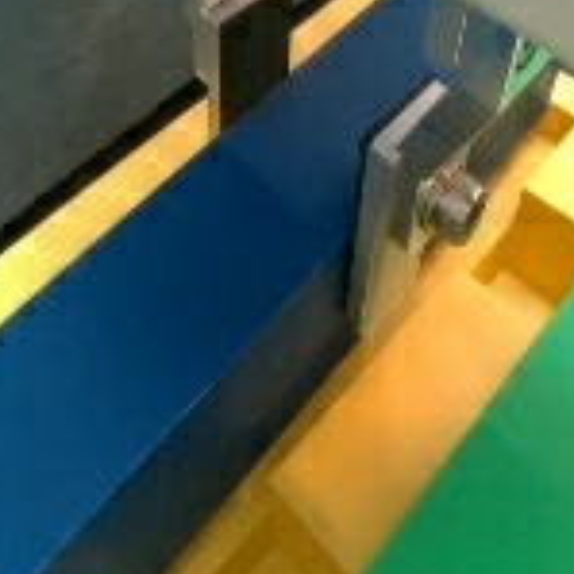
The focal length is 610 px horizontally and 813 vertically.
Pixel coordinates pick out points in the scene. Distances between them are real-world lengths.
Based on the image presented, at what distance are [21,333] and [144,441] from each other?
29 mm

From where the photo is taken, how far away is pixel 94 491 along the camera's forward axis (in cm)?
9.5

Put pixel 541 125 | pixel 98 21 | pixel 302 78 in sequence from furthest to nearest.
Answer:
pixel 98 21
pixel 541 125
pixel 302 78

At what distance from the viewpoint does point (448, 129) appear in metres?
0.112

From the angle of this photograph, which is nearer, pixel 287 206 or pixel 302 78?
pixel 287 206

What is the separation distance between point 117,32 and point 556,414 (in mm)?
240

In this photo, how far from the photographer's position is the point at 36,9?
0.872 ft

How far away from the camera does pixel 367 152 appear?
108 mm

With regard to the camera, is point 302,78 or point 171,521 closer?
point 171,521

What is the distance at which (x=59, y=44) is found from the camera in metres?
0.270

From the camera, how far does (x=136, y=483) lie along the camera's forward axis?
0.326 ft

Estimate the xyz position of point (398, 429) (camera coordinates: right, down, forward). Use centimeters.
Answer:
(2.6, 2.5, 13.9)

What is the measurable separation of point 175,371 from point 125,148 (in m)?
0.195

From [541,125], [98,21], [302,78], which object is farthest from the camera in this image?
[98,21]

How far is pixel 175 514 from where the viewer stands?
0.384 ft

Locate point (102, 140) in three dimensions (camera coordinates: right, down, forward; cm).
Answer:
(-8.4, -5.0, 27.7)

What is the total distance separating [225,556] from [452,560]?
6.0 centimetres

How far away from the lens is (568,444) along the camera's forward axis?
0.341ft

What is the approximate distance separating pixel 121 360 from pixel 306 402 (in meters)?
0.056

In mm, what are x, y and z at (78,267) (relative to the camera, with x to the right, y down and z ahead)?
(-40, -3, 117)

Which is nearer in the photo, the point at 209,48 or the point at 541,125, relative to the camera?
the point at 209,48

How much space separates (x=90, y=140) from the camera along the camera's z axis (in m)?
0.275

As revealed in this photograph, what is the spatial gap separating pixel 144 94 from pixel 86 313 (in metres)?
0.192
